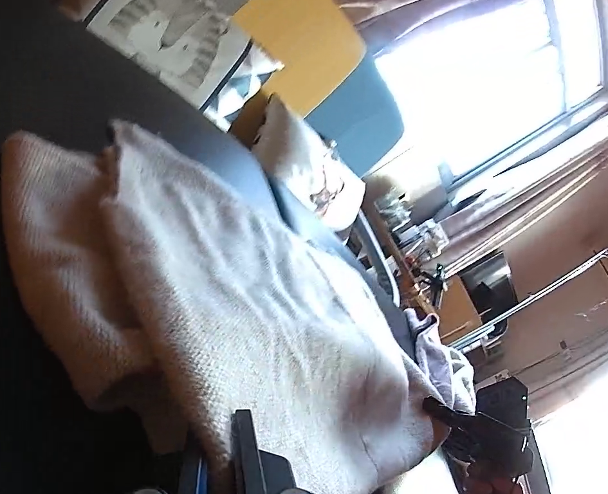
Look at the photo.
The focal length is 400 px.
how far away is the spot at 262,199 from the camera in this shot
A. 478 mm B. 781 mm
A
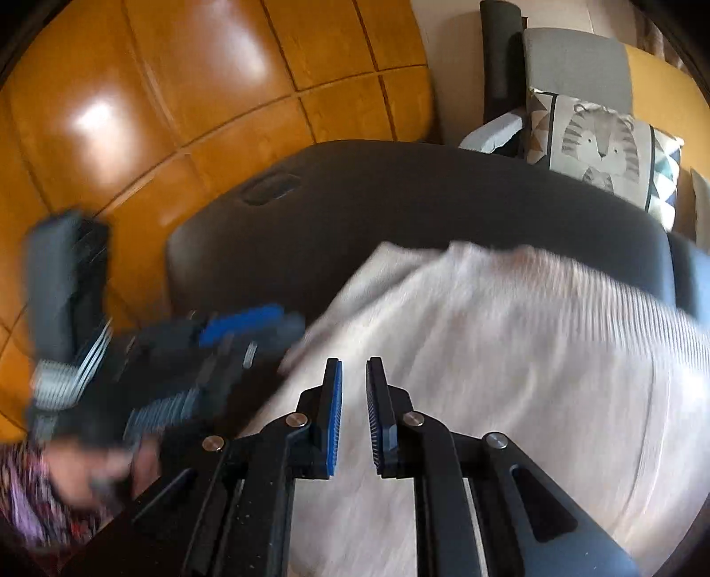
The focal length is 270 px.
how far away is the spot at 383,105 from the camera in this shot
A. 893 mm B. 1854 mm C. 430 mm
A
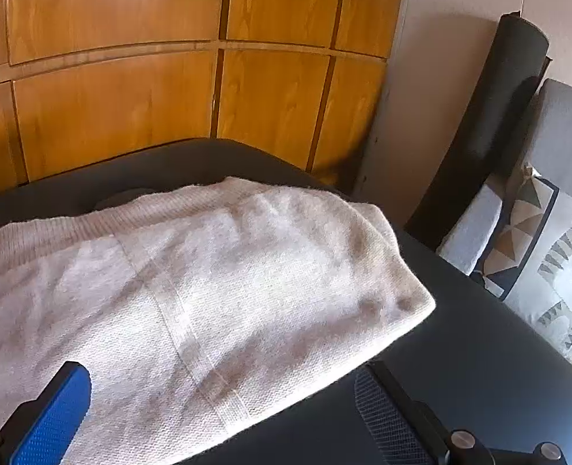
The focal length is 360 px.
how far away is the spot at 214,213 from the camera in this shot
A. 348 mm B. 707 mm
A
